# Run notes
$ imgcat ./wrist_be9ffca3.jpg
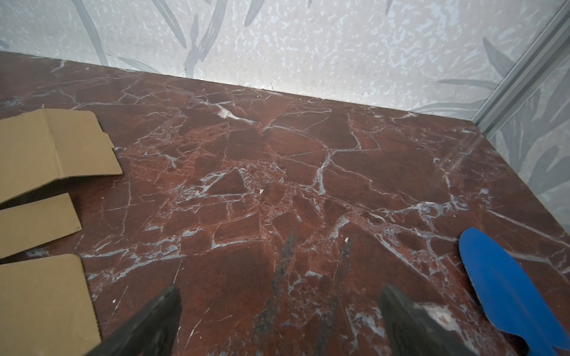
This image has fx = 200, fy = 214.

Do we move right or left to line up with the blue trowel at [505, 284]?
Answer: right
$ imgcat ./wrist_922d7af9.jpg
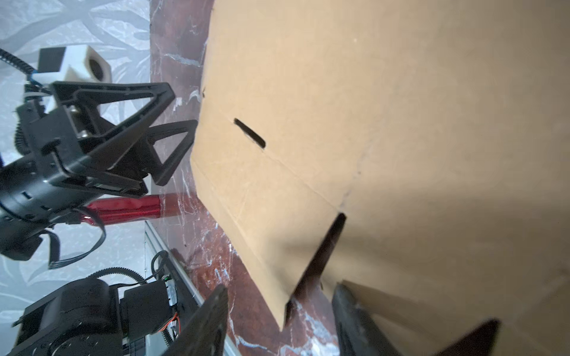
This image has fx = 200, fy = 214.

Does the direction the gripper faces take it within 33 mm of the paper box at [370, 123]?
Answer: no
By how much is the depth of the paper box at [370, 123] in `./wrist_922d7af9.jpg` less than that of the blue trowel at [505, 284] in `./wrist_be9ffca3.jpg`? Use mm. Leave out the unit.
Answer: 95
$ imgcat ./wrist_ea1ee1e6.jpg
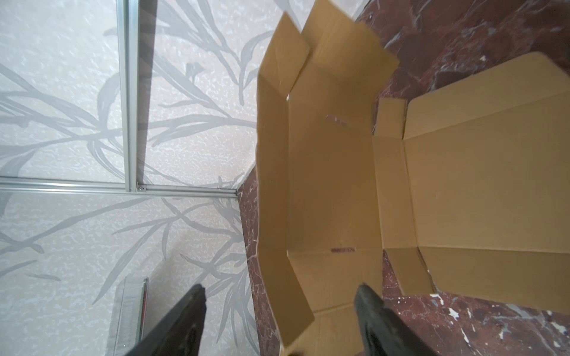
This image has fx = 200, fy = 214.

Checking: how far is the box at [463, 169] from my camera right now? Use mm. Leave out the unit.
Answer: 239
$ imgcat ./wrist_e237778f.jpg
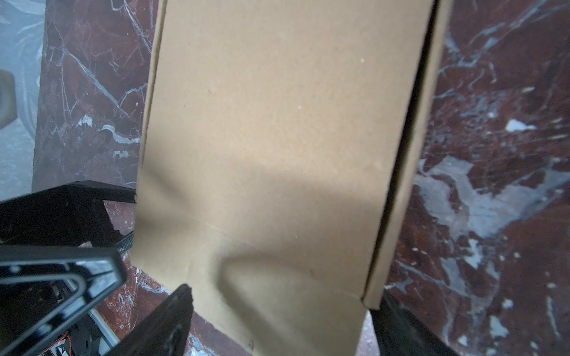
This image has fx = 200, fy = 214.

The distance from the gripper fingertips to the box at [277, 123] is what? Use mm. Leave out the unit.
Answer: 73
